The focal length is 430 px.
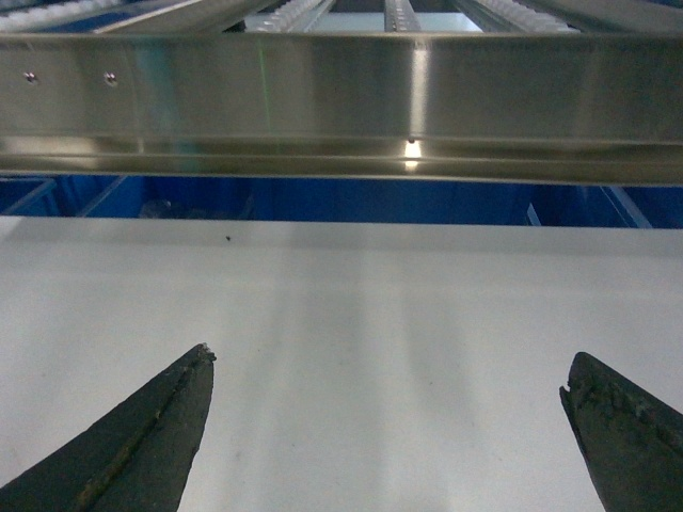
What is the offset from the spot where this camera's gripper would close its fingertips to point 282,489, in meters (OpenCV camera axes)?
(-0.047, 0.108, 0.148)

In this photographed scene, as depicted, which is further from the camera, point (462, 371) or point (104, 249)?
point (104, 249)

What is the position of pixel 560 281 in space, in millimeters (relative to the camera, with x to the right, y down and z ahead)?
(182, 13, 363)

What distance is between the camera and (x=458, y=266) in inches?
14.78

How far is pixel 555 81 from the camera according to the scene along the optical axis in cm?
27.1

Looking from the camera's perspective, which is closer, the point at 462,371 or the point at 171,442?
the point at 171,442

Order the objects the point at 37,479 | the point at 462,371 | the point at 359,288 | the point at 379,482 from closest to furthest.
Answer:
the point at 37,479 < the point at 379,482 < the point at 462,371 < the point at 359,288

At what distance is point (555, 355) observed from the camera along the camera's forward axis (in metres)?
0.310

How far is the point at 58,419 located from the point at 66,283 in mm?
132

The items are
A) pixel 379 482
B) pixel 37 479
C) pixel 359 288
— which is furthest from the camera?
pixel 359 288

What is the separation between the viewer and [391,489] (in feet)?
0.811

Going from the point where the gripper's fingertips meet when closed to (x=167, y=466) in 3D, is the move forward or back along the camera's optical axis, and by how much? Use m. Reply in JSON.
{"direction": "back", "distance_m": 0.021}

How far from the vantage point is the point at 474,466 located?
25.5 centimetres

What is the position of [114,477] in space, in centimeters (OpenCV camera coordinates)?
(-3.6, 3.3, 6.6)

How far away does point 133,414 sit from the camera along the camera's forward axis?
0.075 metres

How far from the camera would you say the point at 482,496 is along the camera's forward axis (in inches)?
9.56

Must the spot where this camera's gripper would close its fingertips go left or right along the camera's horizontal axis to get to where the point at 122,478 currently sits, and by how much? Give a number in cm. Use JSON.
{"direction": "left", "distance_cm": 4.5}

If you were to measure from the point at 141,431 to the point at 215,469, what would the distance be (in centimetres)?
21.4

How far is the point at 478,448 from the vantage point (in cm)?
26.3

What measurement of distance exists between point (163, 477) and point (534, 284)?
13.42 inches

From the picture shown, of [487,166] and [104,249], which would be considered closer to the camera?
[487,166]

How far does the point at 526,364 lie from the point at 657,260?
0.184 metres

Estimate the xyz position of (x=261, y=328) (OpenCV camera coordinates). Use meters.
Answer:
(-0.066, 0.048, 0.331)

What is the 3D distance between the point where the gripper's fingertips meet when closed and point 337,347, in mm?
220

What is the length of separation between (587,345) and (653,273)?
0.114 metres

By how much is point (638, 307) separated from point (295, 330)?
0.907ft

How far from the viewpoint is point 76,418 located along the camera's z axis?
0.928 feet
